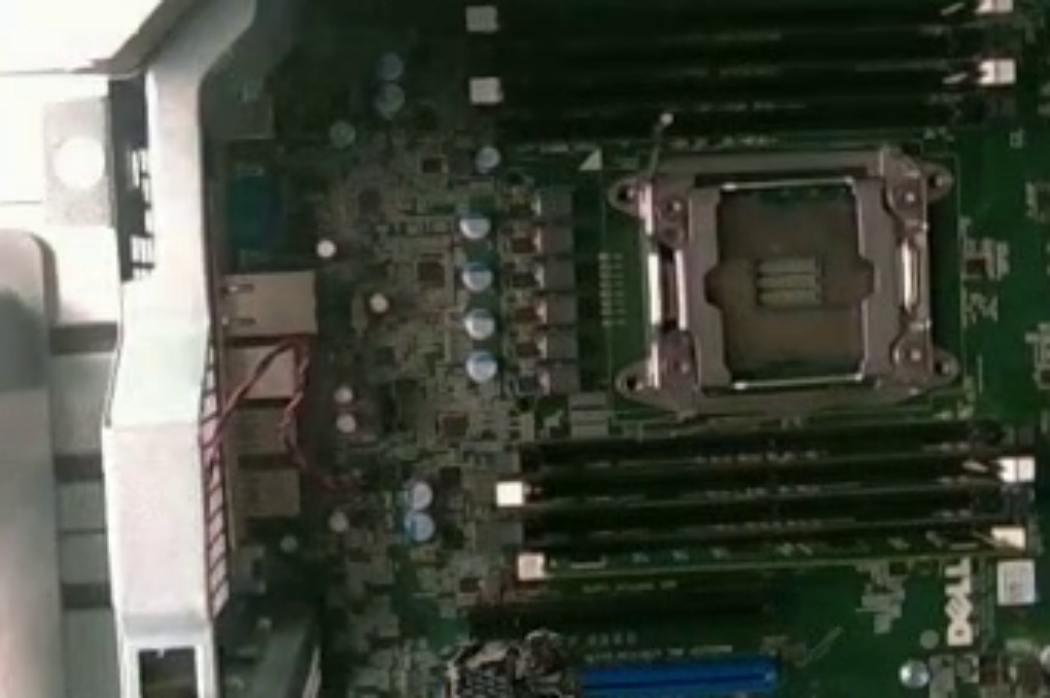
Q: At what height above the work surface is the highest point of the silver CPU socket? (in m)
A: Its top is 0.020 m up.
